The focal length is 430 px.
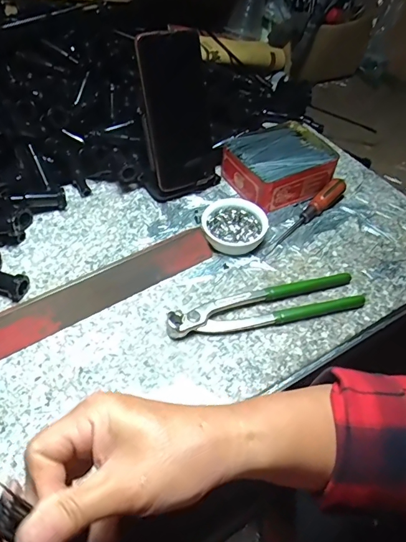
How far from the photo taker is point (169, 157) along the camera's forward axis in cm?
51.4

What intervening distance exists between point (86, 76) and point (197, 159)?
0.195 m

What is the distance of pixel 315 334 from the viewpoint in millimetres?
422

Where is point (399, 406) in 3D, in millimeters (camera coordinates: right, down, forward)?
(127, 88, 279)

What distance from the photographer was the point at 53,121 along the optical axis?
510 mm

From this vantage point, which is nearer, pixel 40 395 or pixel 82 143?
pixel 40 395

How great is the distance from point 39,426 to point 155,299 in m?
0.157

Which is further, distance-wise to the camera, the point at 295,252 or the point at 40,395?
the point at 295,252

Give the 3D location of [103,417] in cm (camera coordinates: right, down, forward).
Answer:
(-5.2, 7.6, 22.4)

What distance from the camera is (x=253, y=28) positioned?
0.760 meters

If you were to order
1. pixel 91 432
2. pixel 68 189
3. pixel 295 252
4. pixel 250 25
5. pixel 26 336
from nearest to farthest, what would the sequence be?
pixel 91 432
pixel 26 336
pixel 295 252
pixel 68 189
pixel 250 25

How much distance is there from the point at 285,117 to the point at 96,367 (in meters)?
0.478

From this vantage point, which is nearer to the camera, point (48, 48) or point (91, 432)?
point (91, 432)

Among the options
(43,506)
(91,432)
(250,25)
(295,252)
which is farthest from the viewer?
(250,25)

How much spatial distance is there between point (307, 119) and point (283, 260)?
1.106ft

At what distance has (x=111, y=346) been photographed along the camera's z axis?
0.401m

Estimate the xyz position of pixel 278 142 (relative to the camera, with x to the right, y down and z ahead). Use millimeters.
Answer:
(100, -169, 570)

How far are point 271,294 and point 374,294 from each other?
0.370 ft

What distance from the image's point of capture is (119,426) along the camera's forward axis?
22.3 cm

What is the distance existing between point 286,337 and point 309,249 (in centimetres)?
12.7

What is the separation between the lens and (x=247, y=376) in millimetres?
388

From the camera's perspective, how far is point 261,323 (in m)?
0.422

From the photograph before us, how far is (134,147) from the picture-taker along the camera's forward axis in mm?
539
